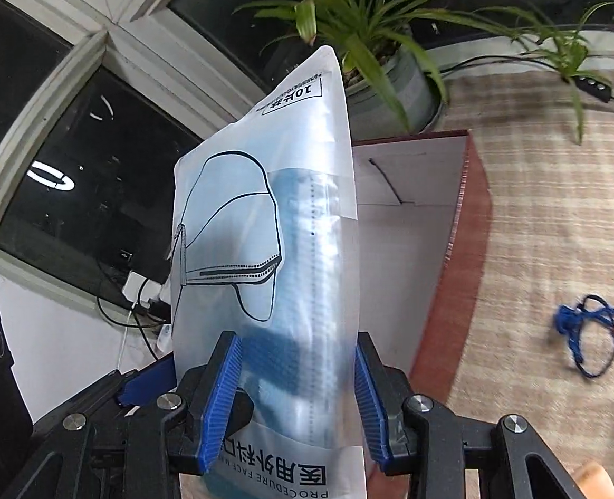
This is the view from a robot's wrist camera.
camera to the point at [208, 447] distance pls Around 0.066 m.
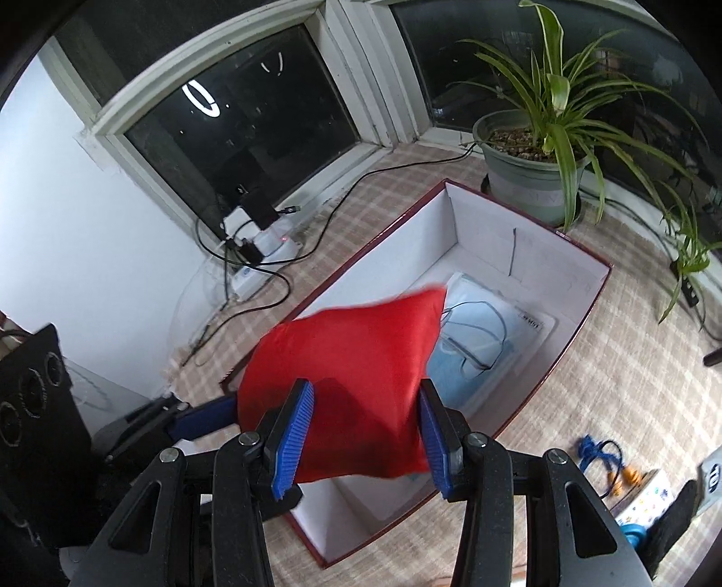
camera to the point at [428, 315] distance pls Around 0.128 m.
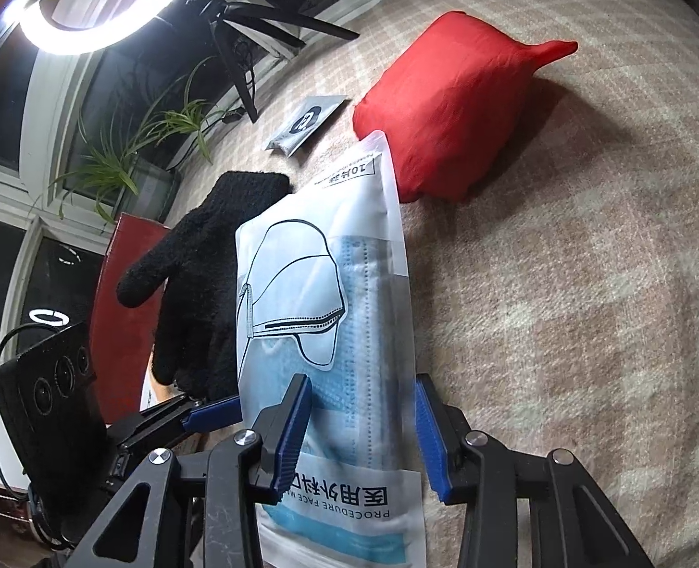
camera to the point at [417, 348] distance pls Around 0.131 m.
